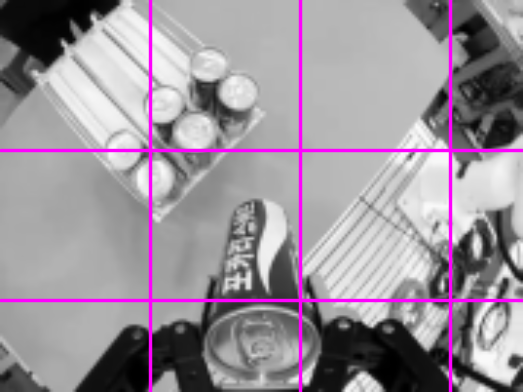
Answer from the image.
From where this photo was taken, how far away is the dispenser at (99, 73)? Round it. Estimated at 0.44 m.
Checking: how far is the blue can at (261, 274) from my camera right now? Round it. I'd say 0.12 m.
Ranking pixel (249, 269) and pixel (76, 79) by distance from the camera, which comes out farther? The more distant is pixel (76, 79).
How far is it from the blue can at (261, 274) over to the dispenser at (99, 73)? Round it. Straight line: 0.50 m.
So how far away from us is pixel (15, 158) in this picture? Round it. That's 0.41 m.
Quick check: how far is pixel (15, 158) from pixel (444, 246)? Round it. 1.01 m or so.
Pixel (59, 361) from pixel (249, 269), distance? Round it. roughly 0.55 m
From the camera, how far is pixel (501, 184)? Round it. Somewhere near 0.44 m.
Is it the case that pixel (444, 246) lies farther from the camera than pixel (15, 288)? yes
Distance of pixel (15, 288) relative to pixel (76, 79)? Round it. Roughly 0.41 m in a straight line.
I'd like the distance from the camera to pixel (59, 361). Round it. 0.40 m.
